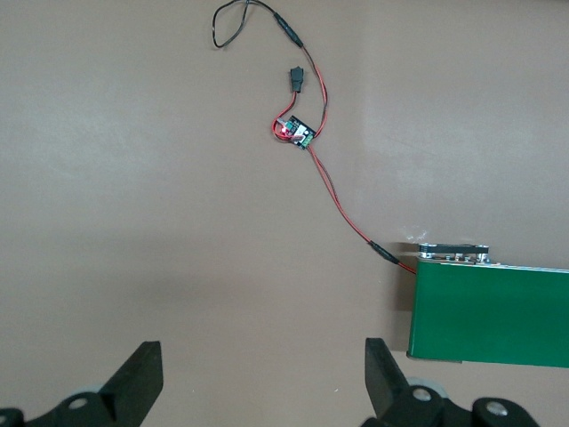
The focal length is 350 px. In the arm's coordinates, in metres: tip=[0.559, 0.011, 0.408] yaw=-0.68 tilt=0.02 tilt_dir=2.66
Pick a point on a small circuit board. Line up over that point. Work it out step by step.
Small circuit board: at (300, 133)
Where the gripper would land: (285, 231)
Gap right in the picture ≈ 0.029 m
Gap up in the picture ≈ 0.160 m
Picture right, in the arm's axes = (cos(yaw), sin(yaw)) = (cos(-0.68), sin(-0.68)) = (0.778, -0.629)
Picture up, in the arm's axes = (-sin(yaw), cos(yaw)) = (0.629, 0.778)
Move = gap right * picture right + gap up * picture up = 0.029 * (0.778, -0.629) + 0.160 * (0.629, 0.778) = (0.123, 0.106) m
Target = tip + move = (0.559, 0.011) + (0.123, 0.106) = (0.682, 0.117) m
Length of the move = sqrt(0.123^2 + 0.106^2) = 0.162 m
Lined up before moving (within 0.02 m)? 0.162 >= 0.02, so no
